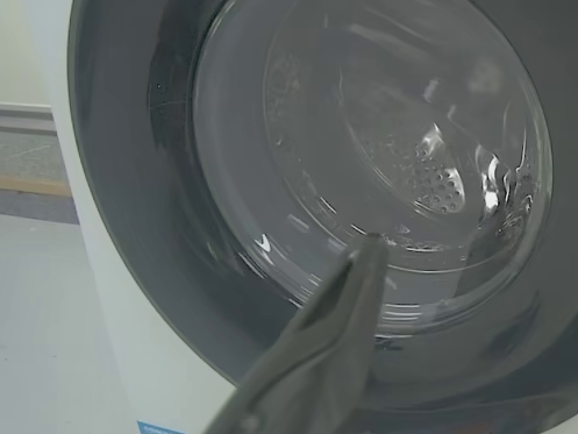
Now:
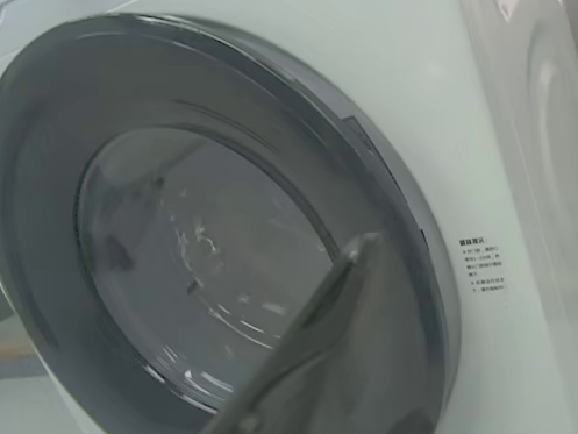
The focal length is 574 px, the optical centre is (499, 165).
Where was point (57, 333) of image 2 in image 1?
[125, 170]
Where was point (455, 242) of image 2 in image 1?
out of view
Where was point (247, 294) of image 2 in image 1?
[377, 183]
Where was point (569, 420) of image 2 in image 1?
out of view
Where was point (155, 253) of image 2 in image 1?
[276, 106]
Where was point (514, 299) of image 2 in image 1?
out of view
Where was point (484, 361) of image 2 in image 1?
out of view
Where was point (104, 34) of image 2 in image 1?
out of view
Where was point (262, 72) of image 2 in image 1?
out of view
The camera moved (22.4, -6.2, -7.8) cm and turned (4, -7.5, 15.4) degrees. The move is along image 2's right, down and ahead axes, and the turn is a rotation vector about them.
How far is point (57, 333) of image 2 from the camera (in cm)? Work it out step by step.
Match in image 1: (125, 170)
Lens distortion: too large to triangulate
Depth ≈ 57.5 cm
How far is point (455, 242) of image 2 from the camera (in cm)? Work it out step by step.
Match in image 1: out of view, so can't triangulate
Depth ≈ 44.6 cm
